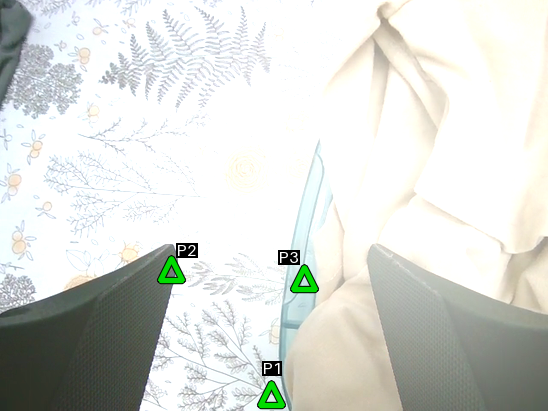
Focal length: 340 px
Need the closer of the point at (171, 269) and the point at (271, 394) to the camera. Between the point at (171, 269) and the point at (271, 394), the lens is nearest to the point at (171, 269).
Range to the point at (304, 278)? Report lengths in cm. The distance between the lens and the point at (304, 278) is 17.3 cm.
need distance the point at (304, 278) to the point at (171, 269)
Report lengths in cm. From the point at (304, 278) to the point at (171, 269) it is 6.7 cm.
